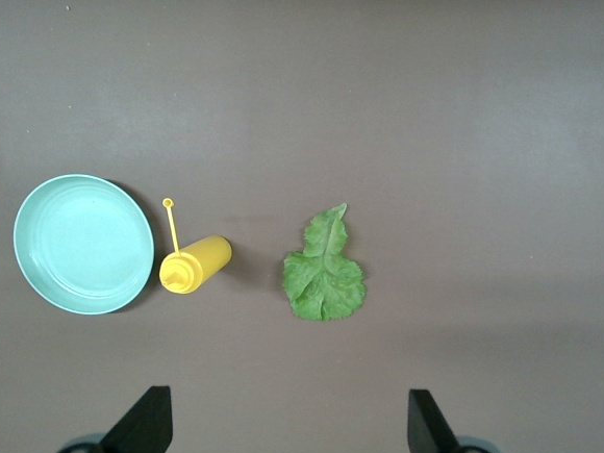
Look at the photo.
Which side of the yellow squeeze bottle at pixel [189, 266] would you tap to send it away from the middle of the picture, left or right?
[a] left
[b] right
[b]
In a mirror-image copy of this picture, where would the leaf be relative to the yellow squeeze bottle at pixel [189, 266]: left or right?
[a] left
[b] right
[a]
